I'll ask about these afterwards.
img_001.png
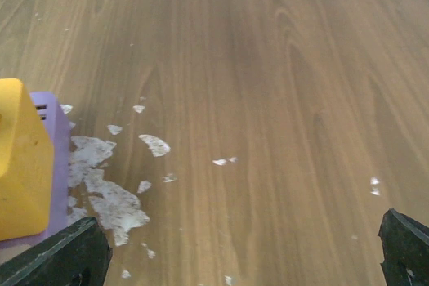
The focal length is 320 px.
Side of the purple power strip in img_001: left.
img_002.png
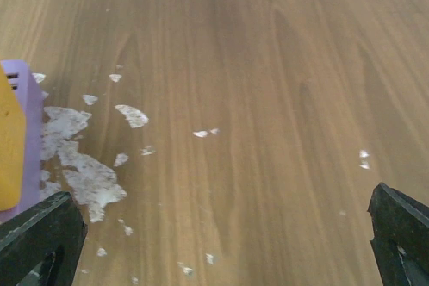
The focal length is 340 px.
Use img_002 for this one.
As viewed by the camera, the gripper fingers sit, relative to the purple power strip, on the right.
